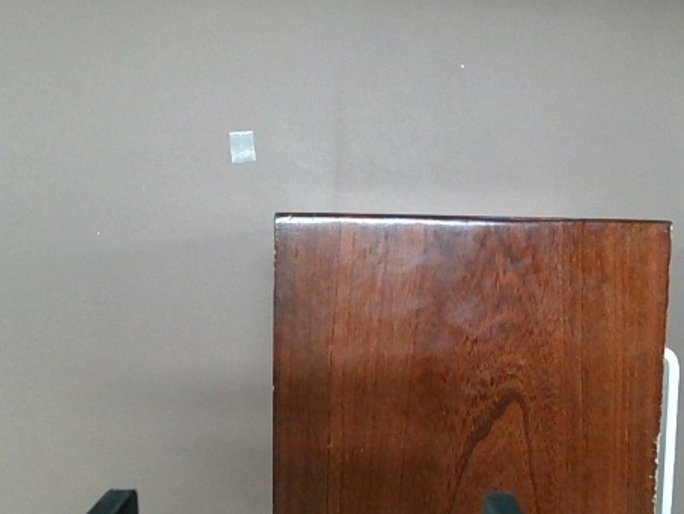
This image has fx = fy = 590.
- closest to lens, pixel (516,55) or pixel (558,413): pixel (558,413)
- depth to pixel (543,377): 37 cm
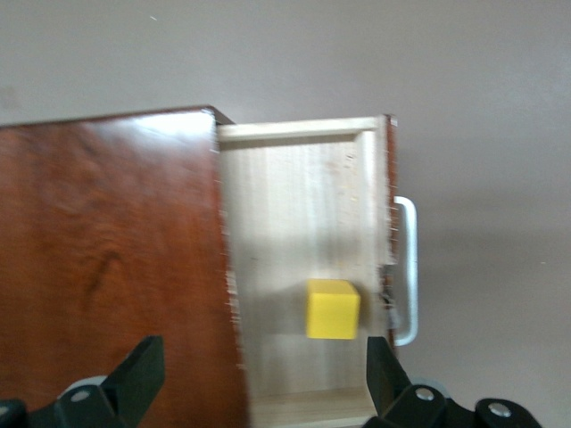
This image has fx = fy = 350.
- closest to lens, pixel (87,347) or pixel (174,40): pixel (87,347)
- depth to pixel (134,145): 28 cm
